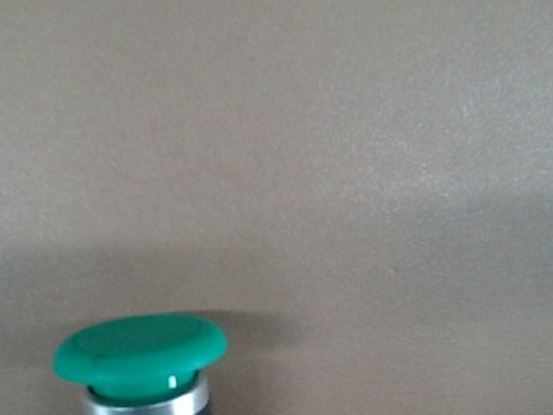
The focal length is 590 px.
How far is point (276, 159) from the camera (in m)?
0.150
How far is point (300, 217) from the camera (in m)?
0.152
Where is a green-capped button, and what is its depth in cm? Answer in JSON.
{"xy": [138, 359], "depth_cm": 12.6}
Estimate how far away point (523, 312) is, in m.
0.153
